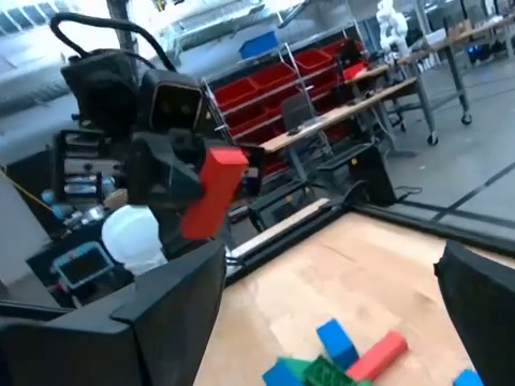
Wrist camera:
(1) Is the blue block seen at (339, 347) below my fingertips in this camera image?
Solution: yes
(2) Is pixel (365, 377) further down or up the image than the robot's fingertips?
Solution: down
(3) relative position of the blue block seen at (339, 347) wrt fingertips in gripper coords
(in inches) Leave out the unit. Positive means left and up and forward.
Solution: (-1.2, -9.7, +8.4)
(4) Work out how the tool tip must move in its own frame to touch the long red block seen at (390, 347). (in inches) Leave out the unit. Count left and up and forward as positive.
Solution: (-3.4, -9.4, +8.1)
